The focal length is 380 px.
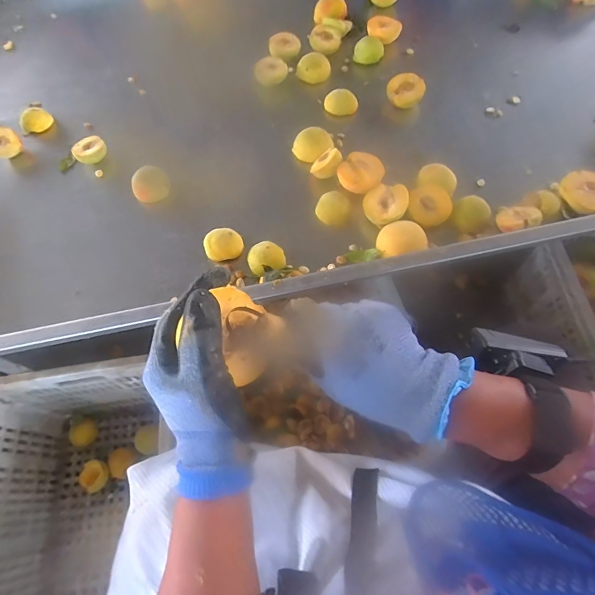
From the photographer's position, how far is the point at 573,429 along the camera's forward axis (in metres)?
0.26

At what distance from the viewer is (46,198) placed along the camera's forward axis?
2.286 ft

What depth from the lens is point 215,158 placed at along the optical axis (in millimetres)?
728

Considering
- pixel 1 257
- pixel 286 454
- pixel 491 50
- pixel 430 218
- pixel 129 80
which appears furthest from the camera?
pixel 129 80

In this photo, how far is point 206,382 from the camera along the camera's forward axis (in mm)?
239

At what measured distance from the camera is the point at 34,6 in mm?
1022

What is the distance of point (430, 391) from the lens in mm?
262

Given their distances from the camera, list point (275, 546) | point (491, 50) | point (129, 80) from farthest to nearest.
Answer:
point (129, 80), point (491, 50), point (275, 546)

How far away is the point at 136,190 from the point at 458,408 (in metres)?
0.62

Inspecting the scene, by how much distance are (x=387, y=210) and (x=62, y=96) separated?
2.502 ft

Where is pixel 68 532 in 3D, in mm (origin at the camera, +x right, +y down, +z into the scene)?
(-467, 480, 782)

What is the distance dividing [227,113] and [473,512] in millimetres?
747

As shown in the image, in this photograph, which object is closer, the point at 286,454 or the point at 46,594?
the point at 286,454

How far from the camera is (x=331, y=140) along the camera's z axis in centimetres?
67.7

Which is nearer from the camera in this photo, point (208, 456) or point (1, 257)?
point (208, 456)

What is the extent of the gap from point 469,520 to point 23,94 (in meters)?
1.12

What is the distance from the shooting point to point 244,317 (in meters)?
0.28

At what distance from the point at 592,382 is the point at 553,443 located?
0.48 metres

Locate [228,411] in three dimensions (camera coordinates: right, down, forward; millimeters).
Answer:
(-45, 74, 249)

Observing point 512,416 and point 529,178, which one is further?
point 529,178

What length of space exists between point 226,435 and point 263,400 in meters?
0.45

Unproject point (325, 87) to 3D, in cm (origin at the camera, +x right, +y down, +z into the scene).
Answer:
(5.5, -41.8, 76.3)

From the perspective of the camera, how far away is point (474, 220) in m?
0.59
